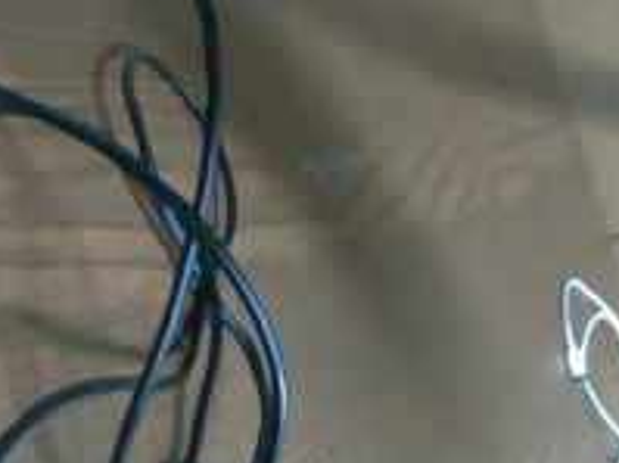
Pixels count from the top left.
The z-distance from the camera to the spot at column 614, row 147 is 97.4 cm.
Ranking the spot at column 483, row 7 and the spot at column 200, row 169 by depth, the farther comes out as the spot at column 483, row 7.
In camera coordinates, the spot at column 511, row 439 has a depth of 66.0 cm.
Taking depth into account, the spot at column 200, row 169 and the spot at column 197, row 73 are 5.2 cm apart.
The depth of the spot at column 26, row 271 is 33.2 cm.
